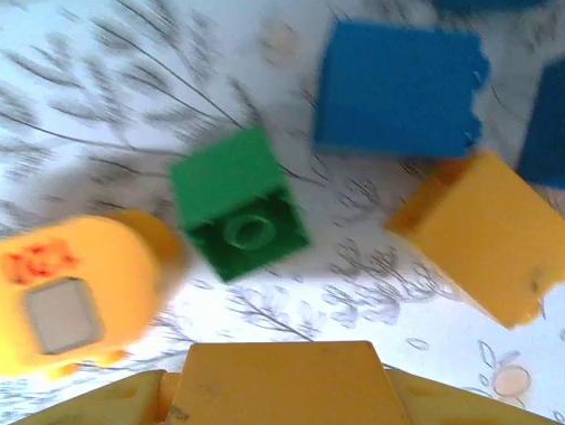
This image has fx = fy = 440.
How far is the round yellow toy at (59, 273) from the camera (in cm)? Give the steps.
Actual size ≈ 3.8 cm
Endpoints: (48, 226), (81, 359)
Size in pixels = √((81 - 48)² + (359 - 226)²) = 137 px
Distance from the camera = focal length × actual size / size in pixels = 440 × 3.8 / 137 = 12.2 cm
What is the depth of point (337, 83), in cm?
11.2
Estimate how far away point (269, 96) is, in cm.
14.3
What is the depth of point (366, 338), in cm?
15.0
